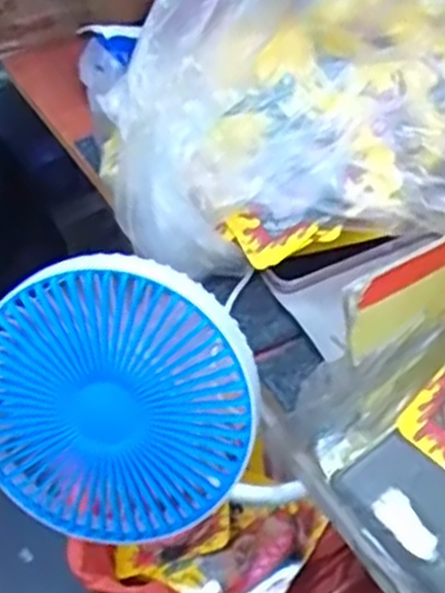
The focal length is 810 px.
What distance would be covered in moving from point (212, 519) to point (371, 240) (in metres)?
0.278

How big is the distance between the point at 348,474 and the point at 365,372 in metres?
0.062

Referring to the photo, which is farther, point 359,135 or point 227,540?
point 227,540

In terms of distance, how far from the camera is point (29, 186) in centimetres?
132.6

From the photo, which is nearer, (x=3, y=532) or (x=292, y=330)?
(x=292, y=330)

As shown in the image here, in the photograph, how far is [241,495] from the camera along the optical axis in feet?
1.679

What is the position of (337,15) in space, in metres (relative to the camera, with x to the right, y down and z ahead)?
(0.083, -0.202, 0.571)

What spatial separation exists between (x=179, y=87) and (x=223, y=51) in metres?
0.039

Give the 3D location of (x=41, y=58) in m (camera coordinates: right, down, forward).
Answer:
(-0.194, -0.254, 0.862)

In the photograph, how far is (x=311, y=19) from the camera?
1.876 ft

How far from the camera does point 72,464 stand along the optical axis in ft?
1.572

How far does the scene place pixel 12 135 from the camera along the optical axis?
3.864 feet

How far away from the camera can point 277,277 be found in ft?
1.912

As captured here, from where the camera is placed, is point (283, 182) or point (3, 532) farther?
point (3, 532)

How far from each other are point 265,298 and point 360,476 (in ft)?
0.567

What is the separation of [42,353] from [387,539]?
21.7cm

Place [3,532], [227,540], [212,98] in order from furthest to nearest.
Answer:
[3,532], [227,540], [212,98]

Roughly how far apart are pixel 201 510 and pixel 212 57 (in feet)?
0.931

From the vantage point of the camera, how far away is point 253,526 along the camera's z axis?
0.683 m

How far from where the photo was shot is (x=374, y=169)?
551mm

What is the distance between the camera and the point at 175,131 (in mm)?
521

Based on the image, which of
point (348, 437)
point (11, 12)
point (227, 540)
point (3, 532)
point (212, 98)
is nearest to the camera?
point (348, 437)

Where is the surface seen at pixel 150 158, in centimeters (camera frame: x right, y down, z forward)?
(-4.6, -8.8, 51.8)
